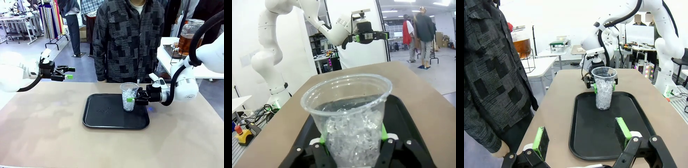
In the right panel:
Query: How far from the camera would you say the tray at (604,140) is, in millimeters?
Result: approximately 342mm
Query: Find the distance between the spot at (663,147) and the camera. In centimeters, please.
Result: approximately 7.4cm
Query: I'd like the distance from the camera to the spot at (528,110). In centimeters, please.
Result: approximately 50.2cm
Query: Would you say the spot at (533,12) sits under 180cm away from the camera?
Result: no
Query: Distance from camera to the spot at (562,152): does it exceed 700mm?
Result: no
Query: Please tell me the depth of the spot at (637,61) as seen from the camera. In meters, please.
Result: approximately 2.505m
